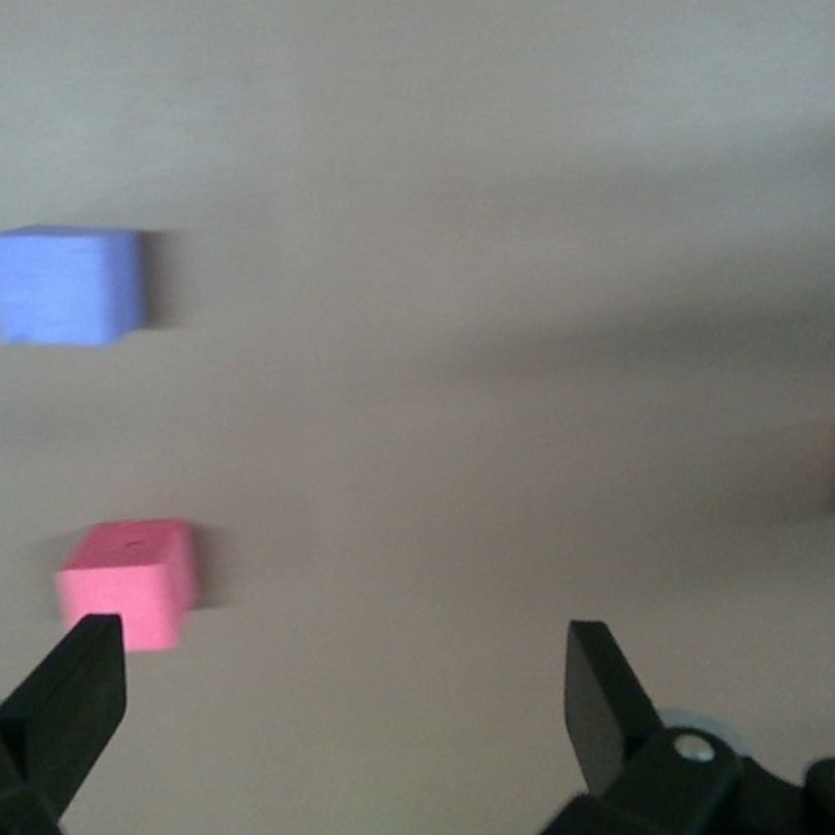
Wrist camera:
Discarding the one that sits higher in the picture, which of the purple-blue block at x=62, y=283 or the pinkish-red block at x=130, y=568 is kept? The pinkish-red block.
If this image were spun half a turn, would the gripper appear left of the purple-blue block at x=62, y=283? Yes.
